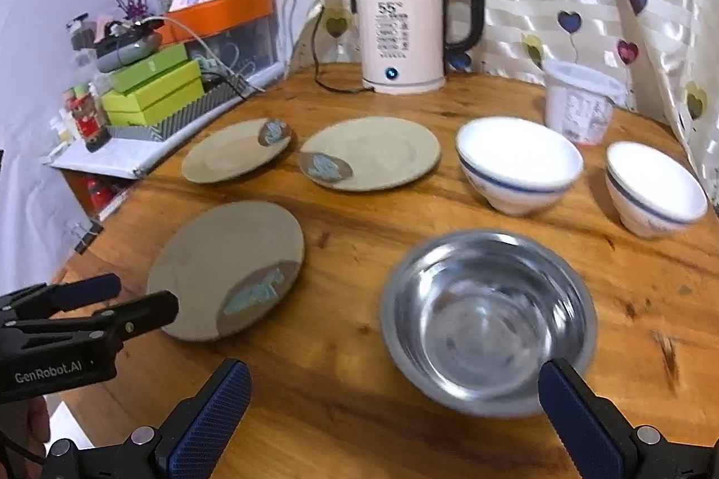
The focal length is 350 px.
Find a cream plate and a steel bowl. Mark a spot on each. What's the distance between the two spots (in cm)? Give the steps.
Cream plate: at (375, 152), depth ≈ 36.1 cm
Steel bowl: at (475, 307), depth ≈ 22.9 cm
Offset across the image ≈ 16.6 cm
Depth offset = 36.1 - 22.9 = 13.2 cm
Total distance = √(offset across the image² + depth offset²) = √(16.6² + 13.2²) = 21.2 cm
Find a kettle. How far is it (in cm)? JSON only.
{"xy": [400, 0], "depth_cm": 39.2}
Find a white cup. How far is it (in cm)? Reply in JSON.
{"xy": [581, 96], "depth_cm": 33.6}
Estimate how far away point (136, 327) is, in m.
0.133
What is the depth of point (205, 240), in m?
0.287
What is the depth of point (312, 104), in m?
0.496
